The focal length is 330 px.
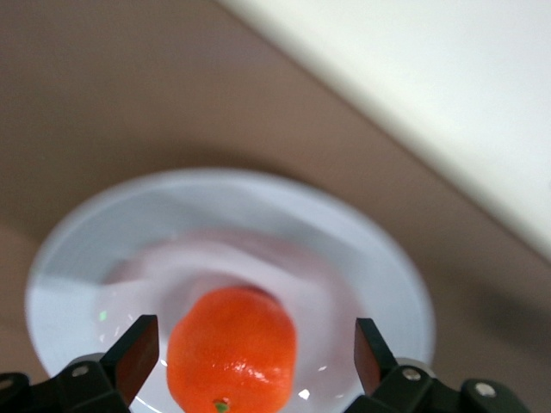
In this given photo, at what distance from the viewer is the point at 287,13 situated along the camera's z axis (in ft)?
0.451

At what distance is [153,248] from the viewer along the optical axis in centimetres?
19.2

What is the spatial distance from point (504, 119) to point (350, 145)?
0.071 meters

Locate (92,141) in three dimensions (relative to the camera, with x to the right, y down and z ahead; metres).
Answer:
(-0.094, -0.035, 0.167)

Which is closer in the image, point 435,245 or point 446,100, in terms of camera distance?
point 446,100

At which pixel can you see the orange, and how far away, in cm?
(231, 349), 15.5 cm

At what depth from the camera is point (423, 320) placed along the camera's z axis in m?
0.194

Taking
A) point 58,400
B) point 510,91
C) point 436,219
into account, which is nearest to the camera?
point 58,400

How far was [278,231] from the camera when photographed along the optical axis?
18.0cm

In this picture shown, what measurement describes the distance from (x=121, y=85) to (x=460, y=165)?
0.167 meters

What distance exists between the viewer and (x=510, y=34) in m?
0.139

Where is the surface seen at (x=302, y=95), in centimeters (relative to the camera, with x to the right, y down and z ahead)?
(1.1, -5.3, 15.5)

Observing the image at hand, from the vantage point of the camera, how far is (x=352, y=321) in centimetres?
20.7

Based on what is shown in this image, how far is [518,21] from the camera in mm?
136

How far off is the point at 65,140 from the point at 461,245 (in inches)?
8.56

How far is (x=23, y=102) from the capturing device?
16.0 cm

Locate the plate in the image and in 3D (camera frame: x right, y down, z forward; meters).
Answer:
(77, 258), at (-0.113, 0.027, 0.186)

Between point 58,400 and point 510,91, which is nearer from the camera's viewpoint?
point 58,400
